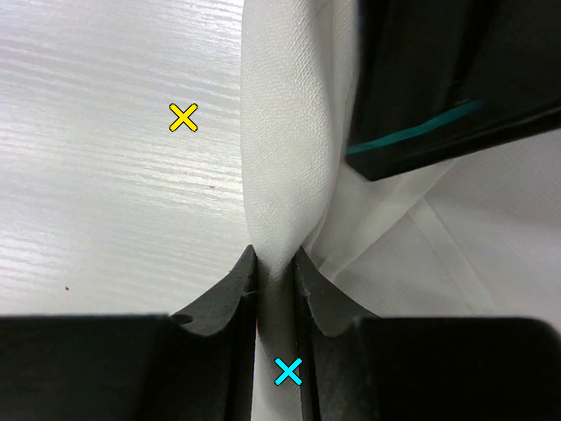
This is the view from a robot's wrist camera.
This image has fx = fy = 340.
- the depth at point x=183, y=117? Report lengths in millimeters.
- 147 mm.
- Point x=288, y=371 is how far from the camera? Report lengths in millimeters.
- 148 mm.
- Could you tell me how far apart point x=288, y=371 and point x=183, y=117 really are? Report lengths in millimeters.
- 119 mm.
